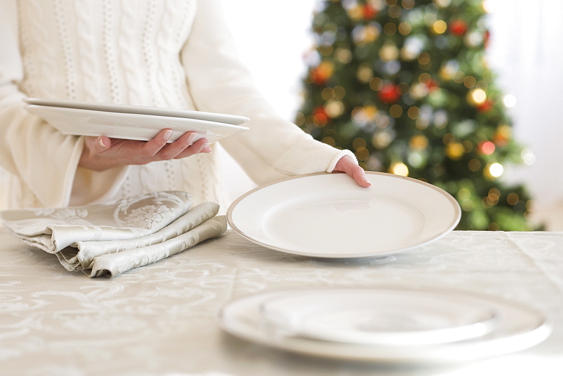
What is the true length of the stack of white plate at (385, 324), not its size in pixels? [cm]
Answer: 27
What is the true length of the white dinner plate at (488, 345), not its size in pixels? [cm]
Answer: 26
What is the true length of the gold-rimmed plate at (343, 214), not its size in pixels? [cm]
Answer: 28
